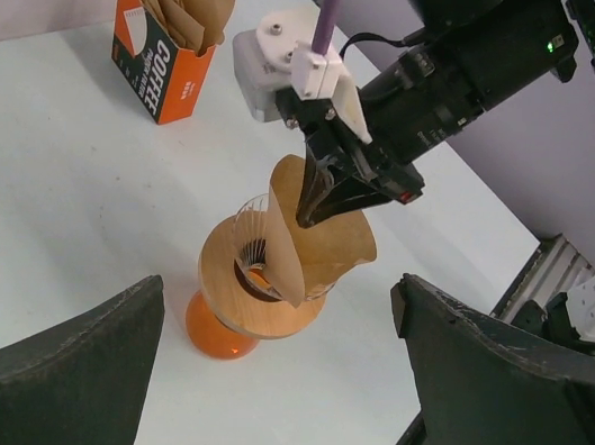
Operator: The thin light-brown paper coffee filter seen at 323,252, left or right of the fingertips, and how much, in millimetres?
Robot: Right 34 millimetres.
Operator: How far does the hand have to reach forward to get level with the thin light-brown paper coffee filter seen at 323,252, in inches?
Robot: ~5.6 inches.
